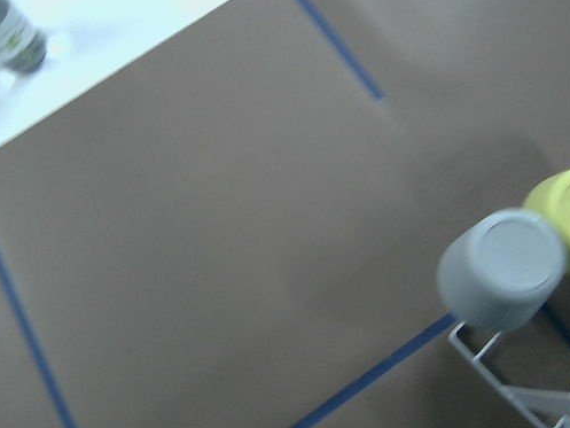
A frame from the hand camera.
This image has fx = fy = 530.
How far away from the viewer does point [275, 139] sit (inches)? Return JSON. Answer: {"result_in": 21.0}
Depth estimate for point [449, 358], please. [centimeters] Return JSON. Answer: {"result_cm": 46.2}
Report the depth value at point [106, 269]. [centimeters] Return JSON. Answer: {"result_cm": 52.0}
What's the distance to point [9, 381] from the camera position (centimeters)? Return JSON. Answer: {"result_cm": 50.2}
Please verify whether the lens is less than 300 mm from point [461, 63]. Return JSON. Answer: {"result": false}
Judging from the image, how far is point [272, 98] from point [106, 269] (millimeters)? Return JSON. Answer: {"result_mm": 237}
